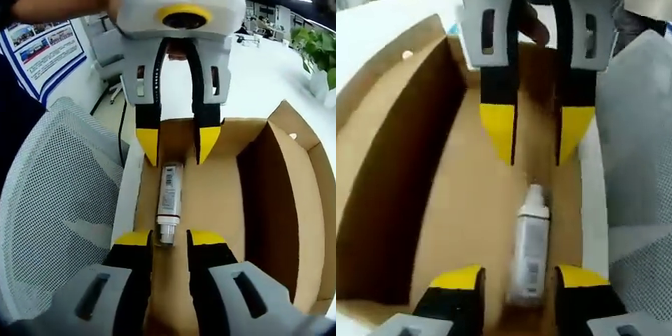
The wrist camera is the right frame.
The estimated depth of the small white tube at (530, 248) from the camera is 169 mm.
The width across the small white tube at (530, 248) works out to 27 mm.
As far as I can tell, the open cardboard shoe box at (383, 166) is 145 mm from the camera.
The actual distance between the open cardboard shoe box at (383, 166) and the small white tube at (530, 248) is close to 139 mm.
